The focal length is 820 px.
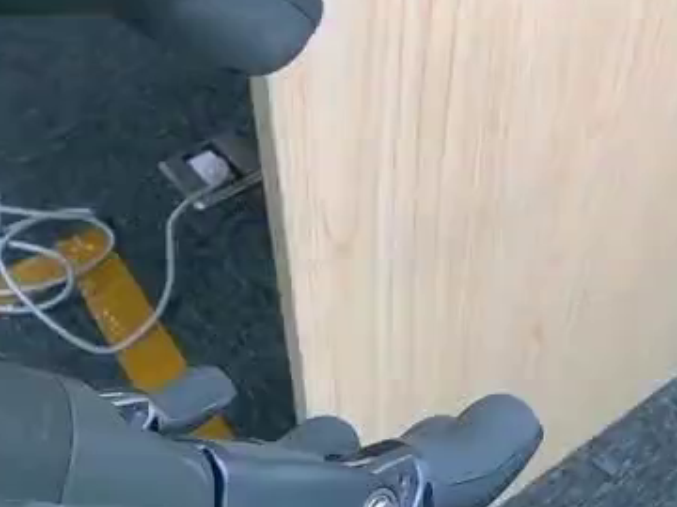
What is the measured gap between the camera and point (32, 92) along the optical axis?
1234 mm

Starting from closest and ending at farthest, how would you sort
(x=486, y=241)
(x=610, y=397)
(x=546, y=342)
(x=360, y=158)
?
1. (x=360, y=158)
2. (x=486, y=241)
3. (x=546, y=342)
4. (x=610, y=397)

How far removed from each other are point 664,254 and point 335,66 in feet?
1.368

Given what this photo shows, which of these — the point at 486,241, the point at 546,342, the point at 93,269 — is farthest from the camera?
the point at 93,269

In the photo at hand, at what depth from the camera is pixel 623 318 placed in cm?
66.3

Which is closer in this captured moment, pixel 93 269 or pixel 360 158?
pixel 360 158

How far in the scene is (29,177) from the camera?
1120 millimetres

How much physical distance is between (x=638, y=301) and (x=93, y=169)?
2.528 feet

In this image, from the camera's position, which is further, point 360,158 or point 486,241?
point 486,241

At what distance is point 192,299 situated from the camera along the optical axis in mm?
1005

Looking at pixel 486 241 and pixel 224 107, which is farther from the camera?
pixel 224 107

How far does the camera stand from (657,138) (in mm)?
497

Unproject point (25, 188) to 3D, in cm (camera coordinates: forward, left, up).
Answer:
(110.6, 43.1, 9.0)

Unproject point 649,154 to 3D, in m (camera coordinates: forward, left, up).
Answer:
(0.505, -0.193, 0.062)

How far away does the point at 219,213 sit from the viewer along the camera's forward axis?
1.090 metres

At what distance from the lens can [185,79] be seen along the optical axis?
1.265m

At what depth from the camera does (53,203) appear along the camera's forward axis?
1.092 m

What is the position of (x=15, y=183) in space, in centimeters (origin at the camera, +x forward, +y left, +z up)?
(111.2, 44.7, 9.8)

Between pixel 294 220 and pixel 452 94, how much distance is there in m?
0.089

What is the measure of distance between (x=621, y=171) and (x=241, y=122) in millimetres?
787

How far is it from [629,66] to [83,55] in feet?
3.493

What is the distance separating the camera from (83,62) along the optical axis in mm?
1284

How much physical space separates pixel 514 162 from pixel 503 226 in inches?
1.86
